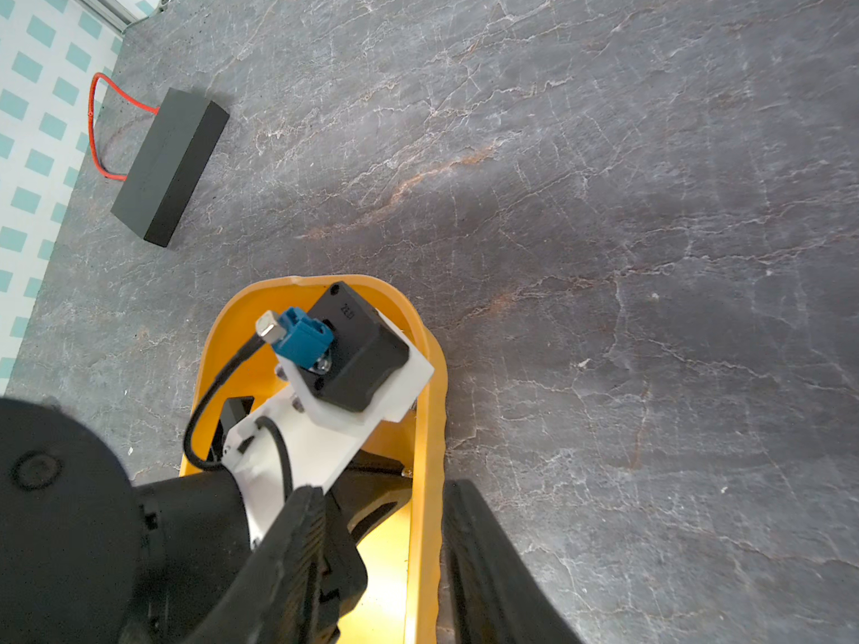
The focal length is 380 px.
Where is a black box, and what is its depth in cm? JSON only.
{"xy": [191, 120], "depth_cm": 41.8}
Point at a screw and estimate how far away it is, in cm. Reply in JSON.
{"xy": [38, 468], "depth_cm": 7.4}
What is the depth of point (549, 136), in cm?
24.7
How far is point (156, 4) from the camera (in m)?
0.622
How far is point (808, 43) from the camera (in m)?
0.194
